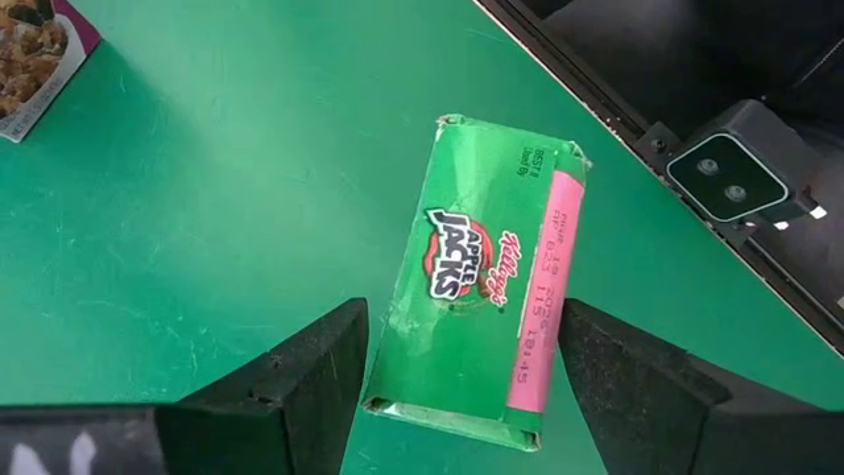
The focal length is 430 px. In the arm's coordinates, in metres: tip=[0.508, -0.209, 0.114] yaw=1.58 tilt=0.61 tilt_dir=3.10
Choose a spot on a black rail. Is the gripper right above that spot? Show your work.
Black rail: at (595, 98)
Where the gripper would land: (465, 316)
Error right in the picture ~ 0.090 m
Error up in the picture ~ 0.133 m
Picture right, in the arm's axes = (cos(yaw), sin(yaw)) = (cos(1.58), sin(1.58)) = (-0.009, 1.000)
Picture up, in the arm's axes = (-sin(yaw), cos(yaw)) = (-1.000, -0.009)
Move = error right * picture right + error up * picture up = 0.090 * (-0.009, 1.000) + 0.133 * (-1.000, -0.009) = (-0.134, 0.089) m
New position = tip + move = (0.508, -0.209) + (-0.134, 0.089) = (0.374, -0.120) m
Length of the move = sqrt((-0.134)**2 + 0.089**2) = 0.161 m
Lined up (within 0.02 m)? 0.161 >= 0.02, so no
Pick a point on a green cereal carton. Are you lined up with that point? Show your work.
Green cereal carton: at (482, 269)
Where the gripper would land: (465, 316)
Error right in the picture ~ 0.002 m
Error up in the picture ~ 0.009 m
Picture right, in the arm's axes = (cos(yaw), sin(yaw)) = (cos(1.58), sin(1.58)) = (-0.009, 1.000)
Picture up, in the arm's axes = (-sin(yaw), cos(yaw)) = (-1.000, -0.009)
Move = error right * picture right + error up * picture up = 0.002 * (-0.009, 1.000) + 0.009 * (-1.000, -0.009) = (-0.009, 0.002) m
New position = tip + move = (0.508, -0.209) + (-0.009, 0.002) = (0.499, -0.207) m
Length of the move = sqrt((-0.009)**2 + 0.002**2) = 0.009 m
Lined up (within 0.02 m)? 0.009 < 0.02, so yes
